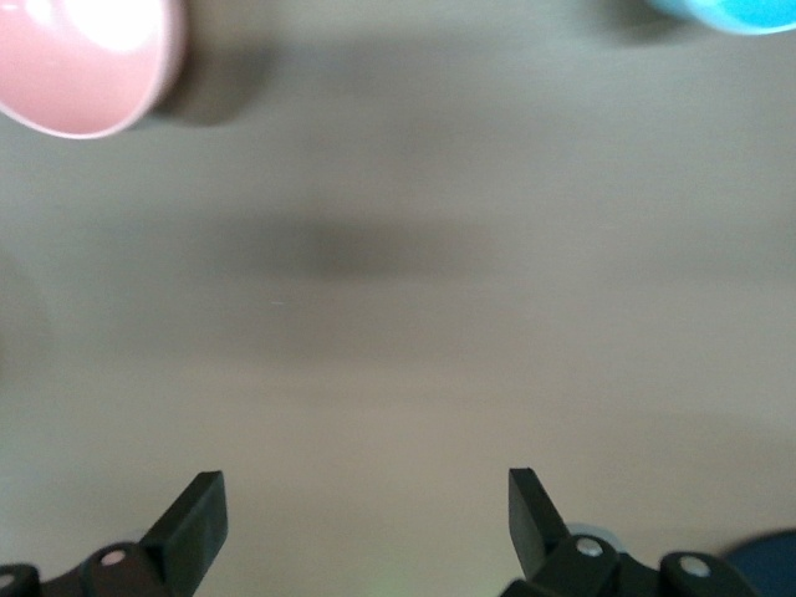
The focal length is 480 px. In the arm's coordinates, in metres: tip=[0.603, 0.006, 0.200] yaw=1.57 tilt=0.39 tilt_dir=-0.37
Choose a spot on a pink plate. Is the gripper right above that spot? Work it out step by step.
Pink plate: at (87, 65)
Spot straight below the gripper: (424, 252)
Error right in the picture ≈ -0.212 m
Error up in the picture ≈ 0.124 m
Picture right, in the arm's axes = (cos(yaw), sin(yaw)) = (cos(1.57), sin(1.57)) = (0.001, 1.000)
Picture up, in the arm's axes = (-sin(yaw), cos(yaw)) = (-1.000, 0.001)
Move = error right * picture right + error up * picture up = -0.212 * (0.001, 1.000) + 0.124 * (-1.000, 0.001) = (-0.124, -0.212) m
New position = tip + move = (0.603, 0.006) + (-0.124, -0.212) = (0.479, -0.206) m
Distance to move = sqrt((-0.124)^2 + (-0.212)^2) = 0.246 m
Lined up (within 0.02 m)? 0.246 >= 0.02, so no
